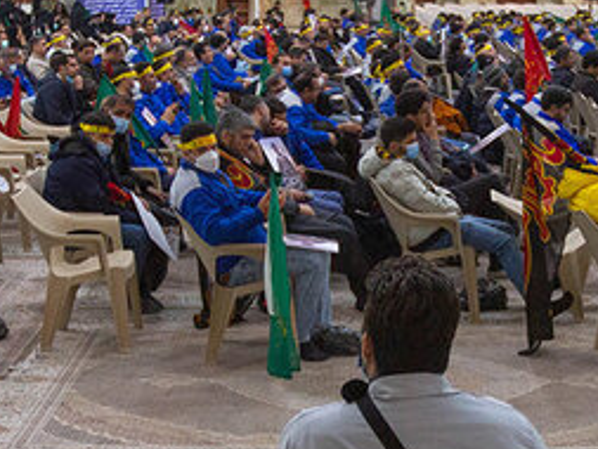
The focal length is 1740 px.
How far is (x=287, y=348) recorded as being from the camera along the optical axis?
7453 mm

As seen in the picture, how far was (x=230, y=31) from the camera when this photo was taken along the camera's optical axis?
2496 centimetres

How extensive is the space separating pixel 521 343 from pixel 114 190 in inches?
89.6

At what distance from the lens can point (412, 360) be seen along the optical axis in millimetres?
3302

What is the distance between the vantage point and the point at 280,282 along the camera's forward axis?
24.3ft

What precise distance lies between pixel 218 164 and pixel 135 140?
3147mm

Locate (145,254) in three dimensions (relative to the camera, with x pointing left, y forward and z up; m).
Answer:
(0.79, 9.06, -0.15)

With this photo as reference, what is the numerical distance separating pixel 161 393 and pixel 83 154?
1992 millimetres

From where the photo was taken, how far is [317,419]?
3.36 metres

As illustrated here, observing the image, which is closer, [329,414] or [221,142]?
[329,414]

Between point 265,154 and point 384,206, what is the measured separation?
0.99 metres

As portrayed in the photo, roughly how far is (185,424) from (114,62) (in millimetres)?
7207

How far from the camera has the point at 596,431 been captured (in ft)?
21.5

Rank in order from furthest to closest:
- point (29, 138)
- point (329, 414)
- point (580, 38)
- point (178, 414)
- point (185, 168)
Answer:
point (580, 38) > point (29, 138) > point (185, 168) > point (178, 414) > point (329, 414)

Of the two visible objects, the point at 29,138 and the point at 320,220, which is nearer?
the point at 320,220

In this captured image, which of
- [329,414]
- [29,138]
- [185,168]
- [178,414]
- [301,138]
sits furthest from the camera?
[29,138]

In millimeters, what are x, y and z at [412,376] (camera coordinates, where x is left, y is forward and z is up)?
(-215, 3302, -290)

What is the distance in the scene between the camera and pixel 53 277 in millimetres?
8269

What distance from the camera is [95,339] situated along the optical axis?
27.9 ft

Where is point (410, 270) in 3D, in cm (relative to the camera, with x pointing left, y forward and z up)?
(-21, 331, -9)

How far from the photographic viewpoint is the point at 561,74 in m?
16.5

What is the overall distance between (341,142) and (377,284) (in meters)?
8.27

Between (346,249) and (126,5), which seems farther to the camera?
(126,5)
